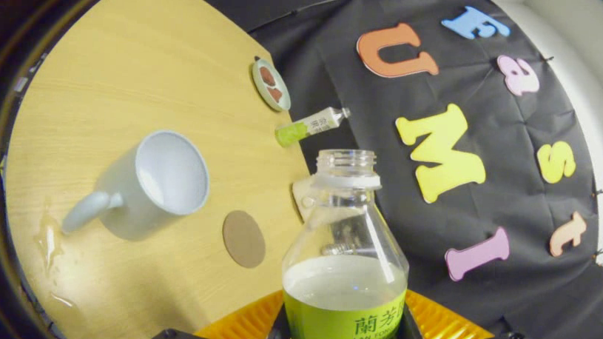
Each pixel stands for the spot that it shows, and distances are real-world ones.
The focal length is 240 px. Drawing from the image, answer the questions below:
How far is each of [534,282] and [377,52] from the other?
1353 millimetres

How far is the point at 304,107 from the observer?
856 millimetres

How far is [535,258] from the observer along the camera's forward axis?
563 millimetres

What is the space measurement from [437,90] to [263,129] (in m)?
0.662

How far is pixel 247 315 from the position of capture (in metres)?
0.097

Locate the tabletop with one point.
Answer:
(163, 56)

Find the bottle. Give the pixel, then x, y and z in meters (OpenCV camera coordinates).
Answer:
[345,293], at (0.016, 0.057, 0.083)

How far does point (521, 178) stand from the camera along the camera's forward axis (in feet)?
2.085

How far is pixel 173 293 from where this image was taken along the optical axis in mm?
195

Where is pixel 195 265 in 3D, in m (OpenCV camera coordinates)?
(-0.136, 0.126, 0.248)

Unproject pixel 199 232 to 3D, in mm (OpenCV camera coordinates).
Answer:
(-138, 89, 283)

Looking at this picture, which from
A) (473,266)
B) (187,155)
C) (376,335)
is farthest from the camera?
(473,266)

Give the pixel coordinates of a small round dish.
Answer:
(271,84)

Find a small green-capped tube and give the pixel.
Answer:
(310,126)

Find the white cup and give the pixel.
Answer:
(152, 186)

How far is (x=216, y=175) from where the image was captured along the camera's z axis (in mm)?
372

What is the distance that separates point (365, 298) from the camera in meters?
0.080

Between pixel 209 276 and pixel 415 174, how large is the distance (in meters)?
0.737

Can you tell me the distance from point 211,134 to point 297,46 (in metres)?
0.701

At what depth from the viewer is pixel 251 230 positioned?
15.32 inches

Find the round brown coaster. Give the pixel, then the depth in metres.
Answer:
(243, 239), 0.359 metres

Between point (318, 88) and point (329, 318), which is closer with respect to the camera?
point (329, 318)

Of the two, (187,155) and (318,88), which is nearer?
(187,155)
